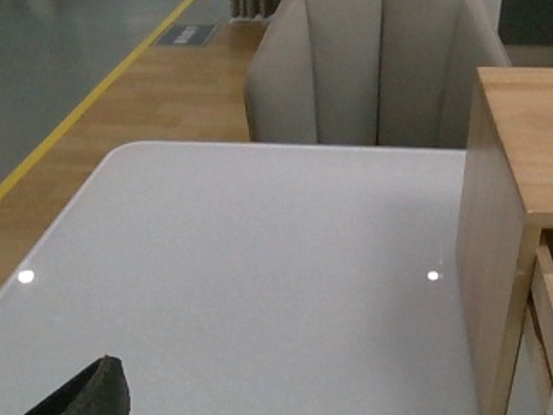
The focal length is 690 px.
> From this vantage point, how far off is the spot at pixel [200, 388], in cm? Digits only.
58.2
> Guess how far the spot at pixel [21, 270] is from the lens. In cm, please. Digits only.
74.9
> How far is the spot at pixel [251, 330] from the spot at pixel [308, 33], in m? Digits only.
0.575
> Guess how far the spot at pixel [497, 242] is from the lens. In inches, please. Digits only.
18.7
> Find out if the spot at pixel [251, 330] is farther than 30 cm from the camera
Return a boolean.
true
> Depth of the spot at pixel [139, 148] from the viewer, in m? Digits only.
1.024
